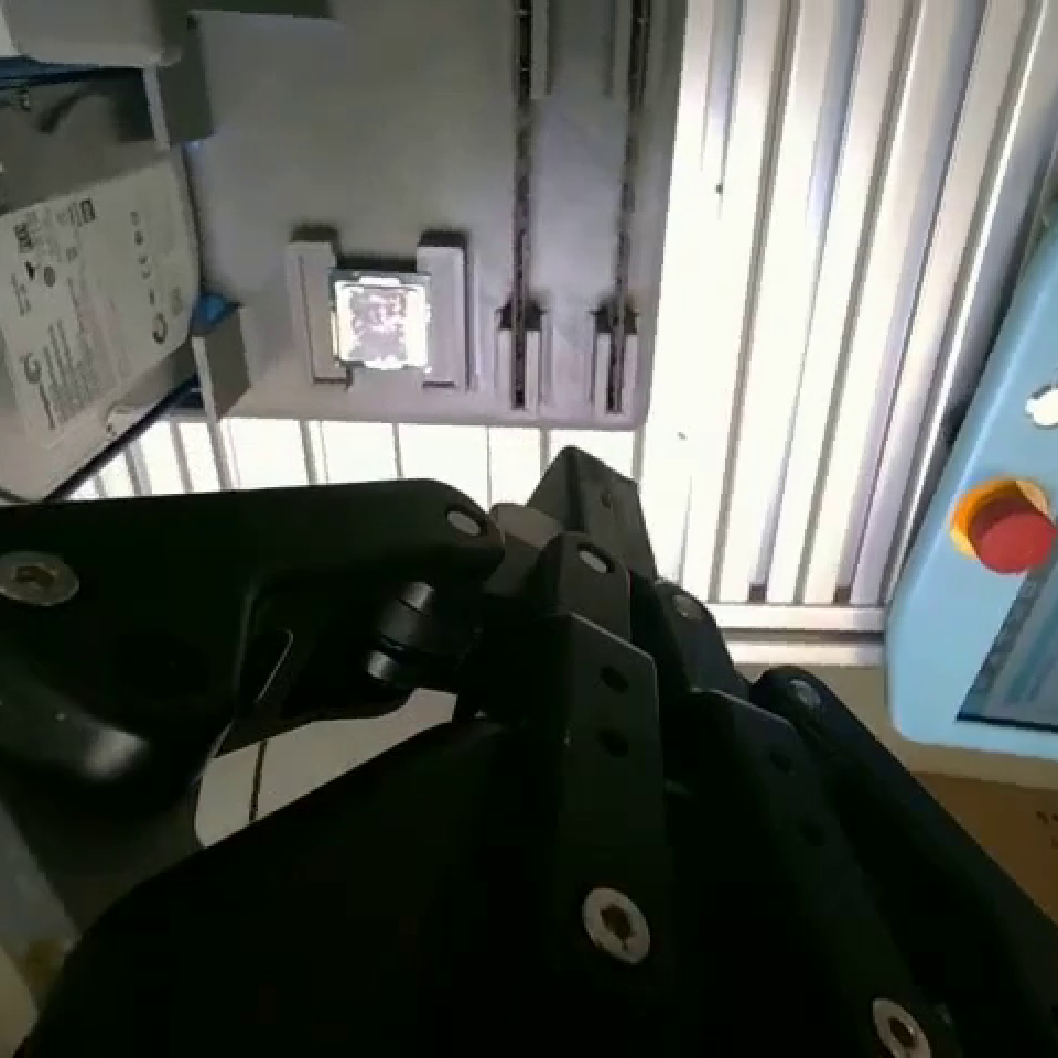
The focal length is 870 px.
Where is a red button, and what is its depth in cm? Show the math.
Pixel: (1010, 534)
Edge pixels: (981, 505), (1039, 563)
Apparent size = sqrt((1039 - 981)^2 + (563 - 505)^2) = 82 px
Physical size ≈ 3.1 cm
Depth = focal length * physical size / apparent size = 870 * 3.1 / 82 = 32.9 cm
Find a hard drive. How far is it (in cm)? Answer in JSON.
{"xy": [25, 230], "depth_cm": 22.1}
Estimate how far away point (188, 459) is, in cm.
37.6
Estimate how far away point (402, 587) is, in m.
0.103
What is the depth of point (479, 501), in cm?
38.3
